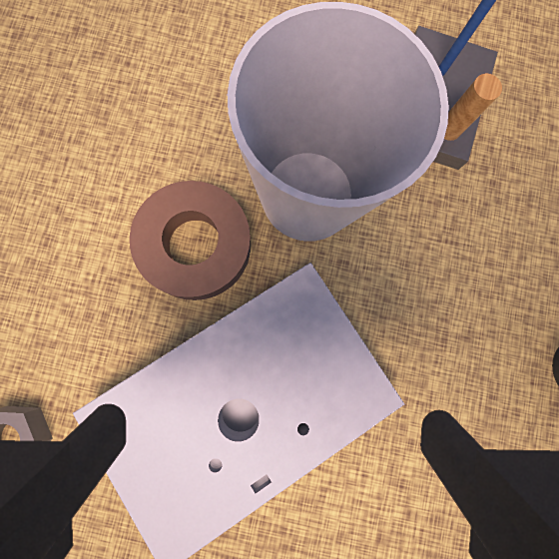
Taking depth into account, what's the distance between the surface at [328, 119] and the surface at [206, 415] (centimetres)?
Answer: 17
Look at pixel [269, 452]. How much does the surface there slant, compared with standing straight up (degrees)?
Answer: 90
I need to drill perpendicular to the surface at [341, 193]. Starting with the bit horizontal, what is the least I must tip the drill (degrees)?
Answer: 90
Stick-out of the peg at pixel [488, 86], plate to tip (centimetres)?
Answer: 4
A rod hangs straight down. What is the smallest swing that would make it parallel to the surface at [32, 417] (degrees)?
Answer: 0
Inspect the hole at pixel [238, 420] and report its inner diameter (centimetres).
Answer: 2
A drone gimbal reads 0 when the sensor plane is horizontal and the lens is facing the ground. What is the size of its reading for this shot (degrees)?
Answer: 9
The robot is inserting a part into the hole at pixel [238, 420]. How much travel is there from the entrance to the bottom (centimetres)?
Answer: 2
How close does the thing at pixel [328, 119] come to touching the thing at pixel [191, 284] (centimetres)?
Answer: 1
